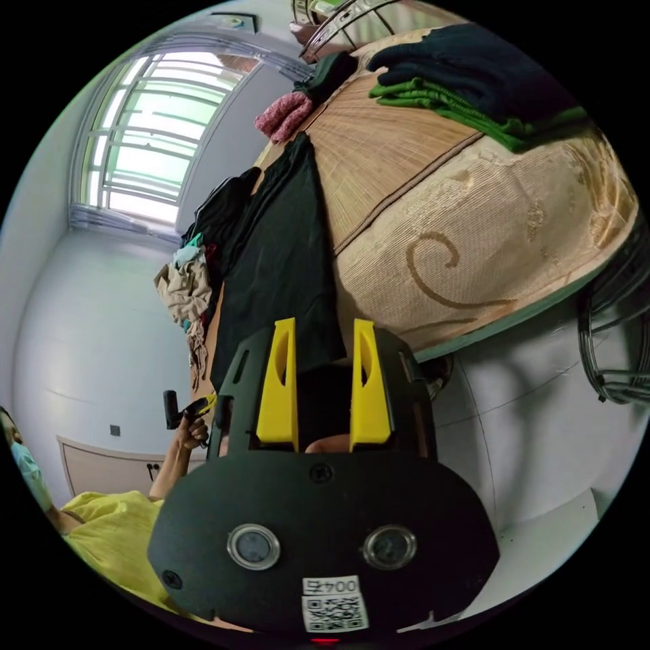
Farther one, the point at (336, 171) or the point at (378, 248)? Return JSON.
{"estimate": "point at (336, 171)"}

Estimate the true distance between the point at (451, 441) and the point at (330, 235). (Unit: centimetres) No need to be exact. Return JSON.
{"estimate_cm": 70}

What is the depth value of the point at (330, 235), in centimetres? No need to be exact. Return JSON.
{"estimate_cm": 24}

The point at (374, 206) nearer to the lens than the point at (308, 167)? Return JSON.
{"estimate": true}

